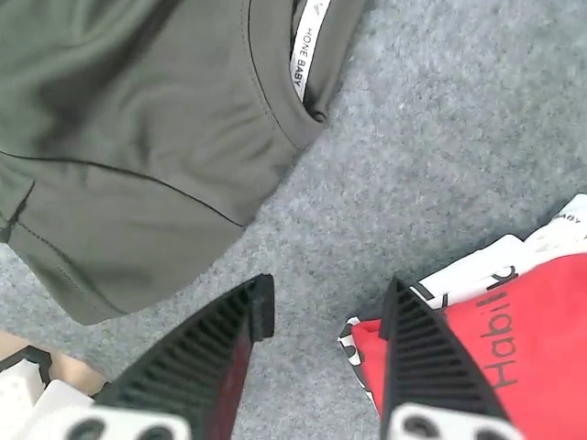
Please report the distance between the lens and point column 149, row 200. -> 0.225m
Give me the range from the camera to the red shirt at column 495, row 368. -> 0.222m
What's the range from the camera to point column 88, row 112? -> 0.206m
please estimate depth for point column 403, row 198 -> 0.237m
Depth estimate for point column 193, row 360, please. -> 0.094m
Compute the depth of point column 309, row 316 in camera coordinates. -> 0.258m
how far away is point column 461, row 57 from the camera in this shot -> 0.215m
